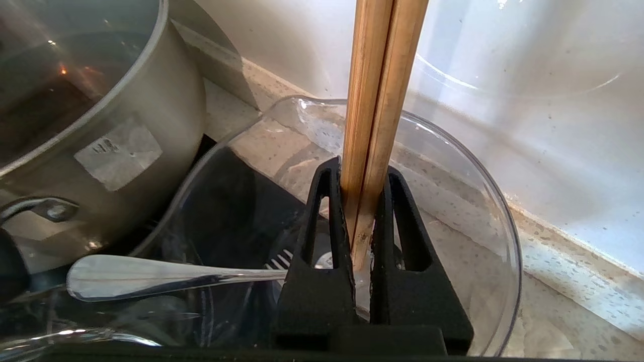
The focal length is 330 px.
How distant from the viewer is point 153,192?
0.766ft

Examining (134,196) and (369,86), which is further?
(134,196)

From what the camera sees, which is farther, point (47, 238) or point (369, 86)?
point (47, 238)

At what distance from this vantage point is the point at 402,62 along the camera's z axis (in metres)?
0.081

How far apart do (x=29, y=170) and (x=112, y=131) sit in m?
0.042

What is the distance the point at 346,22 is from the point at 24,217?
0.215 meters

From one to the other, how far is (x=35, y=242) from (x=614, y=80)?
309 millimetres

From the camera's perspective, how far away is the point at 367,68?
83 millimetres

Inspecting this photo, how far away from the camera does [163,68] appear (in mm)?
201

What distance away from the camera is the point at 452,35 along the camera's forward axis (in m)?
0.160

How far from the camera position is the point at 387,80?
0.084 metres

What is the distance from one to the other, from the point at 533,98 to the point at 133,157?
22.7 centimetres

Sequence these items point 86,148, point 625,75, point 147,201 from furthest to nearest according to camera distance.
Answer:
point 147,201
point 86,148
point 625,75

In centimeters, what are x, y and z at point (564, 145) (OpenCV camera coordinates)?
(12.1, -2.0, 16.4)

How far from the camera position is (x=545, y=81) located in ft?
0.496

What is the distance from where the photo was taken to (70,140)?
6.44 inches

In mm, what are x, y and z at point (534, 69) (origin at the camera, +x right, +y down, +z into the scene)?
(96, -54, 150)

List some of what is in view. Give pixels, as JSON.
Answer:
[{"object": "glass bowl", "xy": [452, 165]}]
